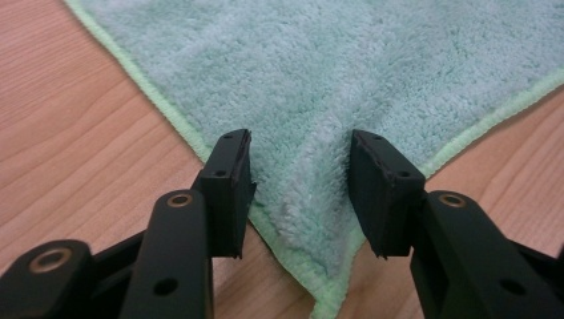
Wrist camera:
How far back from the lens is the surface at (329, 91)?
4.6 inches.
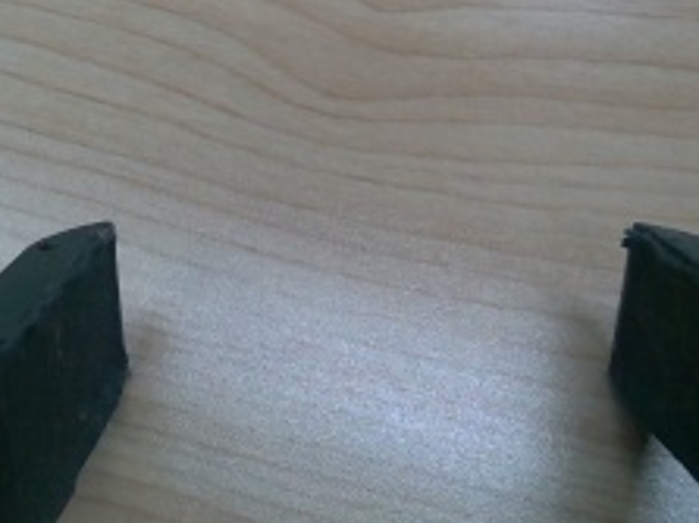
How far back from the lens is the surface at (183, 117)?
4.9 inches.
